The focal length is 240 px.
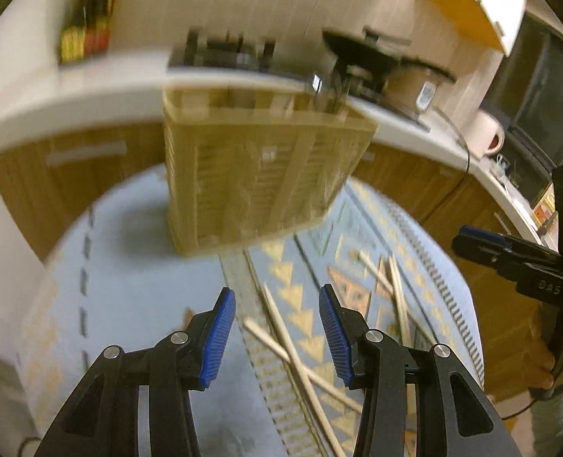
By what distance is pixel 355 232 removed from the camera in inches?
11.97

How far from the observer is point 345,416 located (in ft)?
0.49

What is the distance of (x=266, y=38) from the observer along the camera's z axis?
64.4cm

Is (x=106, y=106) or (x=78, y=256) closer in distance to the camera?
(x=78, y=256)

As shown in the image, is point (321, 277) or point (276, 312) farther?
point (321, 277)

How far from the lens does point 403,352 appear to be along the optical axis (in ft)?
0.21

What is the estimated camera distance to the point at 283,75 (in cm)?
38.9

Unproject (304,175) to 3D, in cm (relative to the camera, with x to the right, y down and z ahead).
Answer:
(1.9, -4.5, 19.5)

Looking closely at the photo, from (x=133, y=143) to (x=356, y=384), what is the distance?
35.3cm

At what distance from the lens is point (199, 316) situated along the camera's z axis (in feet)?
0.30

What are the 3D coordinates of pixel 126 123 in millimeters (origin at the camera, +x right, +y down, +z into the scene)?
(-203, -140, 238)

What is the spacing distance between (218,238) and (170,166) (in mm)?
84

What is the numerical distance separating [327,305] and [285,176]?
113 millimetres

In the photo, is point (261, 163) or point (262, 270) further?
point (262, 270)

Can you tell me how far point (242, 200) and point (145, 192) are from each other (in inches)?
5.90

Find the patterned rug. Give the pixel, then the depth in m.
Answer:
(132, 287), 0.176 m

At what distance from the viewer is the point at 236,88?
0.17 metres

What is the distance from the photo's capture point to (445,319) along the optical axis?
24.9cm
